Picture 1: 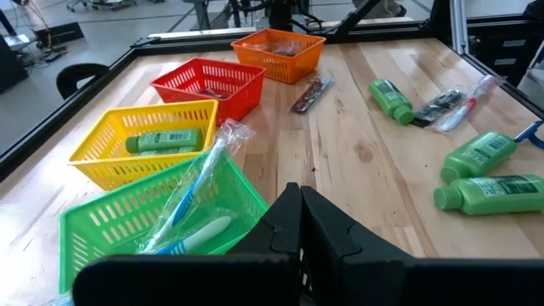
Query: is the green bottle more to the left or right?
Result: Right.
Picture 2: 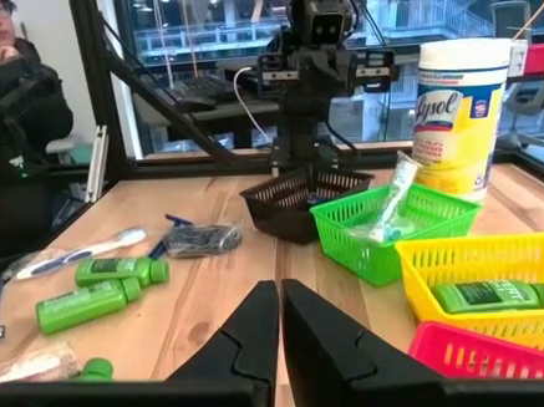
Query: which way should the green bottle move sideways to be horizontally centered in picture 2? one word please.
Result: Right.
